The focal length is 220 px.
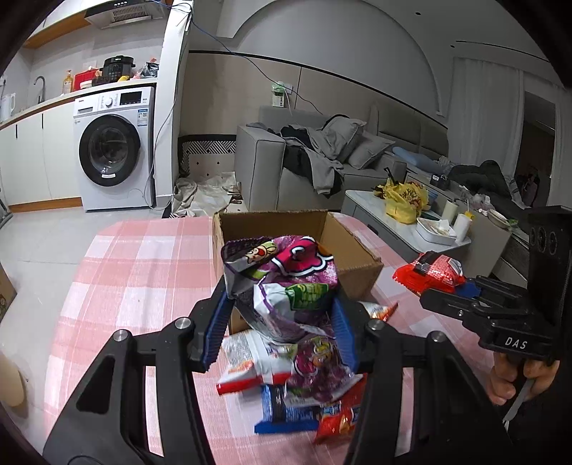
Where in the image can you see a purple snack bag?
(286, 283)

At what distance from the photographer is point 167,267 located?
0.40m

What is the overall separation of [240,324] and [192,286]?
144mm

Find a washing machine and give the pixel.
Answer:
[114, 150]

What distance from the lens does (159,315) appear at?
11.81 inches

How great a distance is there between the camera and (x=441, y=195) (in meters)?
1.55

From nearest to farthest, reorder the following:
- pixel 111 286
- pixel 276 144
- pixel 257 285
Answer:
pixel 257 285, pixel 111 286, pixel 276 144

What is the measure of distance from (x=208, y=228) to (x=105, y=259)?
0.28m

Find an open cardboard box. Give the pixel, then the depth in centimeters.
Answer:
(358,250), 36.9 centimeters

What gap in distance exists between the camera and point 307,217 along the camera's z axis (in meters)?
0.45

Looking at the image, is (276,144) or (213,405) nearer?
(213,405)

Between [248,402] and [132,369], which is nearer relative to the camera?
[132,369]

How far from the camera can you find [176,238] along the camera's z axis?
499mm

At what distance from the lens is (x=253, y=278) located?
0.334 feet

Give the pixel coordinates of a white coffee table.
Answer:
(407, 233)

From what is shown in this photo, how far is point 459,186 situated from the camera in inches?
64.30

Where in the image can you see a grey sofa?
[261,166]

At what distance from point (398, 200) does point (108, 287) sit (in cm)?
140.4

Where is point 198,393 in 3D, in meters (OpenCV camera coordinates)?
(-0.105, 0.212, 0.208)

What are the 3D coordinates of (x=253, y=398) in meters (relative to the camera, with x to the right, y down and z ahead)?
(-0.035, 0.217, 0.217)

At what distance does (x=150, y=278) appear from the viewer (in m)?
0.37

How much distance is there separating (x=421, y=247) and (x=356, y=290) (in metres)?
0.87
